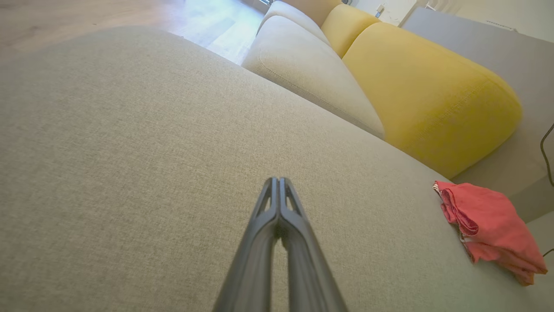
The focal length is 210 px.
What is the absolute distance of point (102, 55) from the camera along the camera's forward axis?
0.842 ft

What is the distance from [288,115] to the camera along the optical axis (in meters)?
0.358

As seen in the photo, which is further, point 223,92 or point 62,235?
point 223,92

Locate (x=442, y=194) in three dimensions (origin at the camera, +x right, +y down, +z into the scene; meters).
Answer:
(0.345, 0.062, 0.432)

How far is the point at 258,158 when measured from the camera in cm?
25.3

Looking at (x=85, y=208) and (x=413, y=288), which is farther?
(x=413, y=288)

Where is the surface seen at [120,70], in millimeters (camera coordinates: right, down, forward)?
(-189, -114, 248)

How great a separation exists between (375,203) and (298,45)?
836mm

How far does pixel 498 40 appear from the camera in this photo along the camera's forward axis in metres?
0.873

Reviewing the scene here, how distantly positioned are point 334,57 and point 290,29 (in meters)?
0.313

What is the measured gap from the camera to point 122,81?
237 mm

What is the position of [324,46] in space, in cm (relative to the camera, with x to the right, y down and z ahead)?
(30.0, -75.9, 133.7)

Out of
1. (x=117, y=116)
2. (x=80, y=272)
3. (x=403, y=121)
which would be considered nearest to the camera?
(x=80, y=272)

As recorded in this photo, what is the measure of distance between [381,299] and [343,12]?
94.84 inches

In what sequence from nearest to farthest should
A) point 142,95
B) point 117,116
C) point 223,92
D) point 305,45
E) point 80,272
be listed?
point 80,272 → point 117,116 → point 142,95 → point 223,92 → point 305,45

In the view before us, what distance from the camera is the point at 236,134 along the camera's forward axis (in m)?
0.261

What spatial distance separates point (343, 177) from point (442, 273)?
0.637 feet

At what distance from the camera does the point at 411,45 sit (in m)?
0.955

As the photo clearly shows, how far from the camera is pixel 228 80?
350 mm

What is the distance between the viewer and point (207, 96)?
288 mm

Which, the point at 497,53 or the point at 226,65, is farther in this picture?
the point at 497,53

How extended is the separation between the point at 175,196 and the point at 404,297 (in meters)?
0.268

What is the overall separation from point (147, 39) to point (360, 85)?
110.6 centimetres
